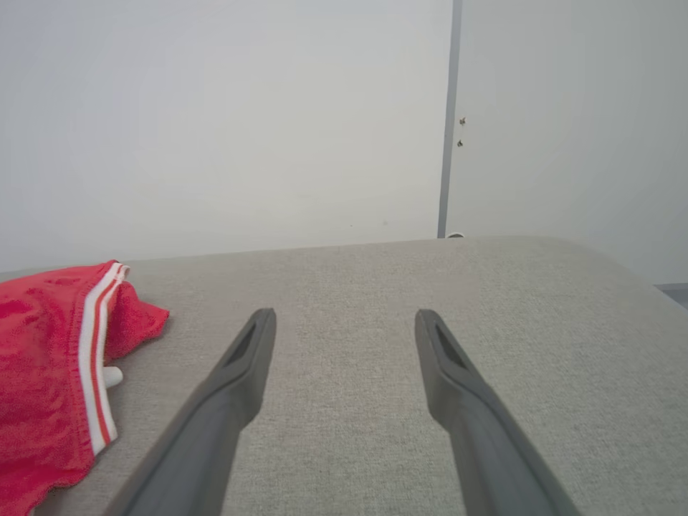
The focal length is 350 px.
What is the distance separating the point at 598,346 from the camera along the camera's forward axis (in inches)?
10.94

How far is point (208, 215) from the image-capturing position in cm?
63.7

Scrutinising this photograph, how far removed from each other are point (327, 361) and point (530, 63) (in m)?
0.630

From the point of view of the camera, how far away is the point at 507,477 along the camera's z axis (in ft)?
0.198

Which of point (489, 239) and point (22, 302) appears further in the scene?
point (489, 239)

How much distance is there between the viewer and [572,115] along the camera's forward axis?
0.653 meters

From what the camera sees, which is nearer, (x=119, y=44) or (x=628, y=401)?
(x=628, y=401)

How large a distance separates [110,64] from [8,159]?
9.60 inches

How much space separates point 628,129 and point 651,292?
1.602ft

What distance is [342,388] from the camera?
246 mm

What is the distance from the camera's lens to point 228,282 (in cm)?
38.2

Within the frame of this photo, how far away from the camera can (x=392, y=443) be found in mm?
211

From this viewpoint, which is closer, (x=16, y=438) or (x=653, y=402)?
(x=16, y=438)

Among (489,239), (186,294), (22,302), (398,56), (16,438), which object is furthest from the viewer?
(398,56)

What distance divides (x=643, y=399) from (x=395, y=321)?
0.176m

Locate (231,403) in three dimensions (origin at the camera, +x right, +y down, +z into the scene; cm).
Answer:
(-2.5, 3.3, 8.0)

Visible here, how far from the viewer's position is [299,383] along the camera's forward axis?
252mm

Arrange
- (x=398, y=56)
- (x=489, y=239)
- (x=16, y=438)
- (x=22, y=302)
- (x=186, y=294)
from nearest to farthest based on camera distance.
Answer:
(x=16, y=438)
(x=22, y=302)
(x=186, y=294)
(x=489, y=239)
(x=398, y=56)

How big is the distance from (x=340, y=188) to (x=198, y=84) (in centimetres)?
27.7

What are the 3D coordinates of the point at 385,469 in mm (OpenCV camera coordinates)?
(24, 118, 199)

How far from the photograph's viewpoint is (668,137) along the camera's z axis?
67.6cm

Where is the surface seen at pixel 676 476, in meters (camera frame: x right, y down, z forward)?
(0.182, 0.120, 0.187)

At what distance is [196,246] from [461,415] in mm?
659
